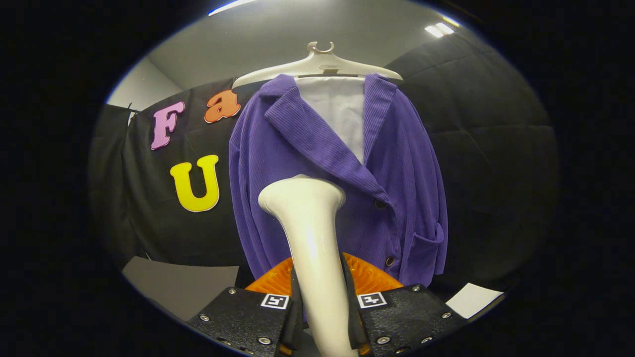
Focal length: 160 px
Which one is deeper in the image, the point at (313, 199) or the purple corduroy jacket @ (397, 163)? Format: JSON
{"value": "purple corduroy jacket @ (397, 163)"}
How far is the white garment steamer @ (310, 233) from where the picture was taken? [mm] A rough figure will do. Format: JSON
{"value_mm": 125}
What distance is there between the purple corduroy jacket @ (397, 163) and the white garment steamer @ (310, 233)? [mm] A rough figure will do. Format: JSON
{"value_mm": 203}
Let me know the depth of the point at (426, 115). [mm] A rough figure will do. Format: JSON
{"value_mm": 600}
